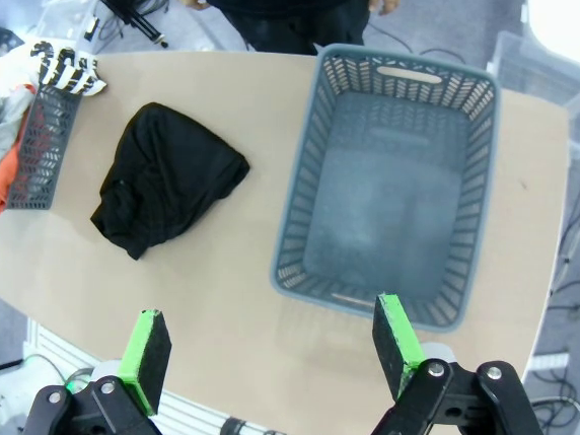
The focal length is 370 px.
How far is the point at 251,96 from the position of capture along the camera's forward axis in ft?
1.85

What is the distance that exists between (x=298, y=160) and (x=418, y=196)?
190 mm

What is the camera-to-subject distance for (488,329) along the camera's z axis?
462 mm

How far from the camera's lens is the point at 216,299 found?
56.1 centimetres

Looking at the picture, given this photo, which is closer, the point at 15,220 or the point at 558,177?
the point at 558,177

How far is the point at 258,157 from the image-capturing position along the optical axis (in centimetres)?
55.7

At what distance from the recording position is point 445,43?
1.33 metres

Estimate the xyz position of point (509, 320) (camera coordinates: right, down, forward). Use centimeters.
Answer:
(31.8, 14.9, 45.4)

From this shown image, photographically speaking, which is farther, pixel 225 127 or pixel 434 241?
pixel 225 127

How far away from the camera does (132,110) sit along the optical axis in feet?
2.04

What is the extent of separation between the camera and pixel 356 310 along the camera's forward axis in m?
0.39

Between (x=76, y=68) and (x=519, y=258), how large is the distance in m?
0.81

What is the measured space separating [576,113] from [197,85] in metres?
0.99

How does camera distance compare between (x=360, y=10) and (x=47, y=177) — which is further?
(x=360, y=10)

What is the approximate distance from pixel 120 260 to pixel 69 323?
20.4cm

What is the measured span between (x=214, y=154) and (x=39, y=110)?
0.37 meters

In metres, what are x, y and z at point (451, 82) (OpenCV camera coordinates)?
(0.203, -0.169, 0.412)

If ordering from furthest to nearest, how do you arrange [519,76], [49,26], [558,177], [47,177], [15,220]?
1. [49,26]
2. [519,76]
3. [15,220]
4. [47,177]
5. [558,177]

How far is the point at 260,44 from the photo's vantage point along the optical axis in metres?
0.80

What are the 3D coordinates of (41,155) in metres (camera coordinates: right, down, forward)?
(-0.483, -0.121, 0.596)

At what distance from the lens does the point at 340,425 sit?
0.51 m

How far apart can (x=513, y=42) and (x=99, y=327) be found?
1627 mm

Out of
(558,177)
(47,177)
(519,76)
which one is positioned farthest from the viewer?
(519,76)
